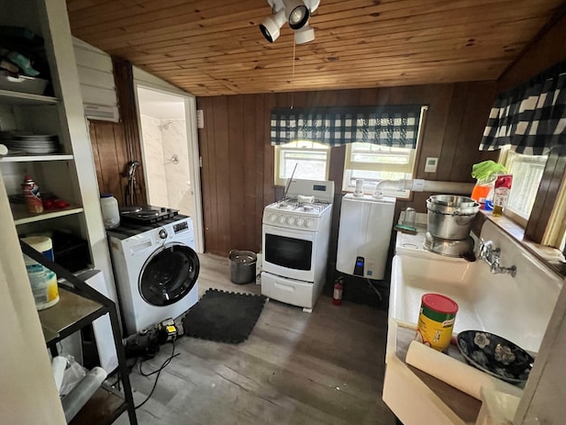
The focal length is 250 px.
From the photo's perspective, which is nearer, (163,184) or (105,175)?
(105,175)

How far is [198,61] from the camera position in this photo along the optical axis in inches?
85.2

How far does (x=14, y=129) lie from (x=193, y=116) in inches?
69.4

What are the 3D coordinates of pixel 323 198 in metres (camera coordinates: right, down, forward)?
(0.44, -0.15, 2.65)

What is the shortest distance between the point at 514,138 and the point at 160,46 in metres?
2.54

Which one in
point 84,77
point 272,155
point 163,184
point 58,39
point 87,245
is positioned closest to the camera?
point 58,39

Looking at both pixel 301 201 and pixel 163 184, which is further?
pixel 163 184

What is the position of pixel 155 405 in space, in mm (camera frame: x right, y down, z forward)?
(-784, 1187, 1504)

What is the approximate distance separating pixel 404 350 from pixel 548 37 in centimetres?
181

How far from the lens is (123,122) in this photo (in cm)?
234

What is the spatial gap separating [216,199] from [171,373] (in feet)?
6.84

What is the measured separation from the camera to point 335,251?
9.24 ft

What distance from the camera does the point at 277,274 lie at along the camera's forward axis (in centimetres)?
244

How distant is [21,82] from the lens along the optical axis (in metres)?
1.30

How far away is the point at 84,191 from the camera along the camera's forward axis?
155 centimetres

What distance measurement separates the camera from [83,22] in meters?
1.75

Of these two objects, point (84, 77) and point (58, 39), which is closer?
point (58, 39)

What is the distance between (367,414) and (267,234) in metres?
1.51

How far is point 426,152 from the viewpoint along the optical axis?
2328mm

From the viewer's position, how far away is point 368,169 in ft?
8.45

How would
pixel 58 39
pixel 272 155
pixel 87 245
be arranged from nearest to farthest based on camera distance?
pixel 58 39
pixel 87 245
pixel 272 155

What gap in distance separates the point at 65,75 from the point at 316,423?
2471 millimetres

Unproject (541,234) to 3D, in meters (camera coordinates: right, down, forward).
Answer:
(1.23, 0.11, 1.17)
